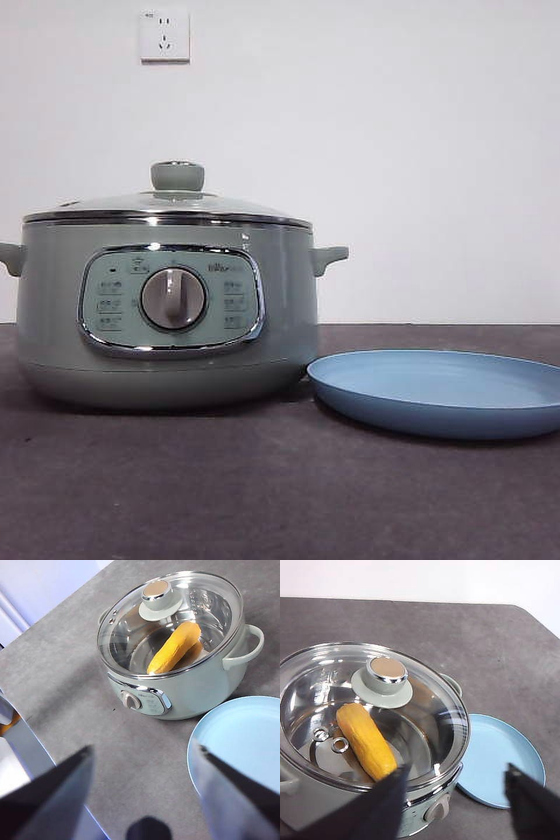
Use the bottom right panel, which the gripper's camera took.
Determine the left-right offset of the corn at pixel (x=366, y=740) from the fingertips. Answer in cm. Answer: That's 12 centimeters left.
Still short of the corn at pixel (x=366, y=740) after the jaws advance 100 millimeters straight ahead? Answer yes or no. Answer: yes
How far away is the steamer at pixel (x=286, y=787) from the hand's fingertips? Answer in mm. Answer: Looks like 238 millimeters.
